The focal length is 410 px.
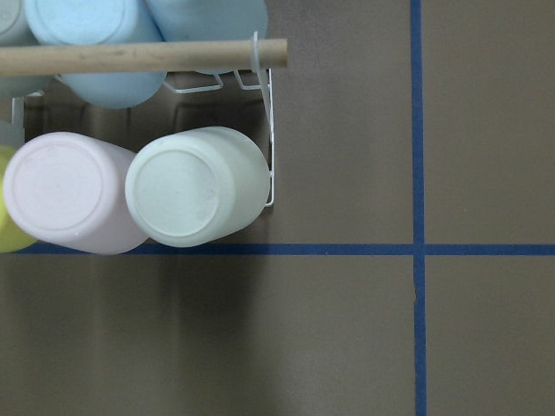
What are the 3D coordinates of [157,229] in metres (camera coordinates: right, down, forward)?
(-0.060, 0.011, 0.204)

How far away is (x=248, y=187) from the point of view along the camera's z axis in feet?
0.738

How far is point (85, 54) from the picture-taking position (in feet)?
0.635

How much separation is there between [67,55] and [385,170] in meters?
0.263

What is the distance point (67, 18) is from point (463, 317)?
14.37 inches

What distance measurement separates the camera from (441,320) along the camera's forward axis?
0.356m

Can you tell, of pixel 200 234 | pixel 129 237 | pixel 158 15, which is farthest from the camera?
pixel 129 237

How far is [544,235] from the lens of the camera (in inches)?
14.14

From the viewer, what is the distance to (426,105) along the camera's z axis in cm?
36.7

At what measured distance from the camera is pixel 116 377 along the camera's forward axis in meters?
0.356

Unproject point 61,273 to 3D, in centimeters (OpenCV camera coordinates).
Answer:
(-19.2, 5.8, 36.2)

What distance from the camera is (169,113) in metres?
0.367

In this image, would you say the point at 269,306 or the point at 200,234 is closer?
the point at 200,234

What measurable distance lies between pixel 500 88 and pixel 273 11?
21.8cm

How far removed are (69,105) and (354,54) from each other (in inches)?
10.28

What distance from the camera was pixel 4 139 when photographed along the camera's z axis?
0.340 m

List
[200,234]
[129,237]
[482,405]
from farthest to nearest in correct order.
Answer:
[482,405] → [129,237] → [200,234]

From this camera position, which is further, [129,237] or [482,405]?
[482,405]

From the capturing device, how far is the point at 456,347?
1.163 ft

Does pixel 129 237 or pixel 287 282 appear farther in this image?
pixel 287 282

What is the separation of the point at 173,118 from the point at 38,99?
122mm

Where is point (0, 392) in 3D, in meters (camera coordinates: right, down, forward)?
(-0.244, 0.163, 0.357)

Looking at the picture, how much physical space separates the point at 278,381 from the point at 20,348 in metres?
0.229
